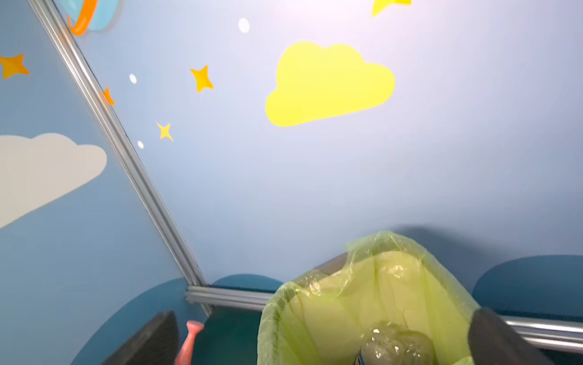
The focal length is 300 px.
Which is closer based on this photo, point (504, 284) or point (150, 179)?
point (504, 284)

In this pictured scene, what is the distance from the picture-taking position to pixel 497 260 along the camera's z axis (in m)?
0.51

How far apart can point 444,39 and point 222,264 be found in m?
0.77

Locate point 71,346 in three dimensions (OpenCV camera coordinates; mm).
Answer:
(-480, 333, 753)

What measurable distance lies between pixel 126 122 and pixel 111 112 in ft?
0.13

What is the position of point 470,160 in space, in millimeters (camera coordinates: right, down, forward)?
(276, -32, 443)

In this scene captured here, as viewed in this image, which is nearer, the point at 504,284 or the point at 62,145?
the point at 504,284

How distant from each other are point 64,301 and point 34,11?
1.927ft

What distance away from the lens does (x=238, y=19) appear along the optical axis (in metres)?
0.51

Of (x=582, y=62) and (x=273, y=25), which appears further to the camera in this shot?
(x=273, y=25)

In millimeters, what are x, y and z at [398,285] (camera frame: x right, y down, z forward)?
(171, 149, 483)

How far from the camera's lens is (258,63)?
21.02 inches

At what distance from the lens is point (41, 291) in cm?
70.3

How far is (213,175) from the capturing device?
2.416ft

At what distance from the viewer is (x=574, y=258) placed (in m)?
0.44

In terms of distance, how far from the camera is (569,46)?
12.55 inches

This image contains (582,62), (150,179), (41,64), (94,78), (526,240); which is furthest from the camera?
(150,179)

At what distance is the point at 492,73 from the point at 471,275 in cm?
34.5

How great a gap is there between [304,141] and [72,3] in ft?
1.95

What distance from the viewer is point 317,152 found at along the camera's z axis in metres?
0.57

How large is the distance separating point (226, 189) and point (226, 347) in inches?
16.07

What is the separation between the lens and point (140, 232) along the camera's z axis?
86.7 cm

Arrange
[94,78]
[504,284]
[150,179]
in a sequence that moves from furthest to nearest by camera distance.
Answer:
[150,179] → [94,78] → [504,284]
